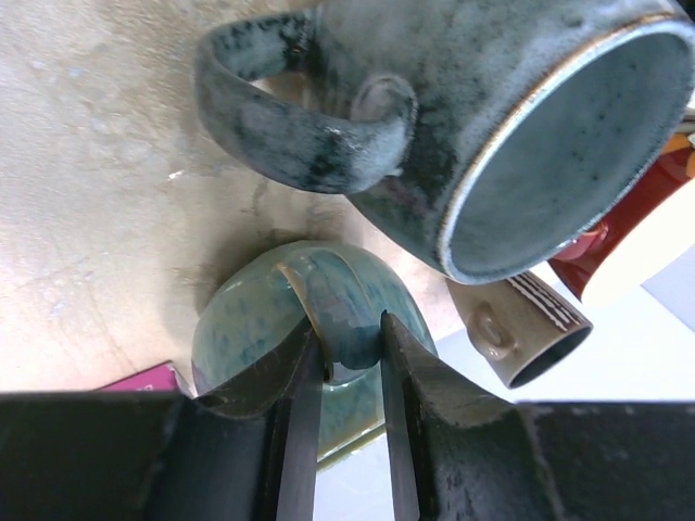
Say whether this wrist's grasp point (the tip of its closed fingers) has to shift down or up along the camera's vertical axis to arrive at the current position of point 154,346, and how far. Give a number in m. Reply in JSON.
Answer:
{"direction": "down", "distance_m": 0.023}

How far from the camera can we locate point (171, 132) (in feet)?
0.468

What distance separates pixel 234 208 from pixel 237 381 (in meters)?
0.109

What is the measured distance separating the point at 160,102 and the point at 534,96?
112mm

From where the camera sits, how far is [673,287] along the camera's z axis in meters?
0.492

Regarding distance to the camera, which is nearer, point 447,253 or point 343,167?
point 343,167

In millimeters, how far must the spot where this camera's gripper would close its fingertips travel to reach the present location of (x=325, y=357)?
24

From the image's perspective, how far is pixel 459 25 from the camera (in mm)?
87

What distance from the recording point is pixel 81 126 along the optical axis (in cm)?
12.8

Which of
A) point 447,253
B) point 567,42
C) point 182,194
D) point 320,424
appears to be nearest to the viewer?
point 567,42

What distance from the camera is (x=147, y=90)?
0.426 ft

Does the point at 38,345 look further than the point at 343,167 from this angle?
Yes

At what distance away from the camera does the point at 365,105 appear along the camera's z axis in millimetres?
97

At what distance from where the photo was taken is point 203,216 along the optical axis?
0.571 feet

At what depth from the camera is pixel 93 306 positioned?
179 mm

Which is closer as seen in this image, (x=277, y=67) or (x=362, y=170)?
(x=362, y=170)

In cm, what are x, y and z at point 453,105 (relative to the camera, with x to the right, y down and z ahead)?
(2.0, -3.3, 8.8)

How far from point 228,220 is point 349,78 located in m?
0.097

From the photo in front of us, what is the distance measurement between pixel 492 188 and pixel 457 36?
79 millimetres

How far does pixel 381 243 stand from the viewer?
249mm

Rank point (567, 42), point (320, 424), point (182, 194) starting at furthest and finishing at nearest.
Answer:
point (182, 194) > point (320, 424) > point (567, 42)

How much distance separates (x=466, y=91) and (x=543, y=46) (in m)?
0.016

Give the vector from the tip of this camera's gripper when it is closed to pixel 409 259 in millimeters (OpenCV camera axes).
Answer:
(36, -23, 128)

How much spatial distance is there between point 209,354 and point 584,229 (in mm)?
149

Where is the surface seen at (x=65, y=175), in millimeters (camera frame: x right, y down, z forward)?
(-93, -30, 136)

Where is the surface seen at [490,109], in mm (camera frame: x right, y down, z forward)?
(26, -31, 84)

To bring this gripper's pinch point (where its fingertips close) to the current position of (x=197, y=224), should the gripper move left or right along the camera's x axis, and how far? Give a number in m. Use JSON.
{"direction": "left", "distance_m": 0.064}
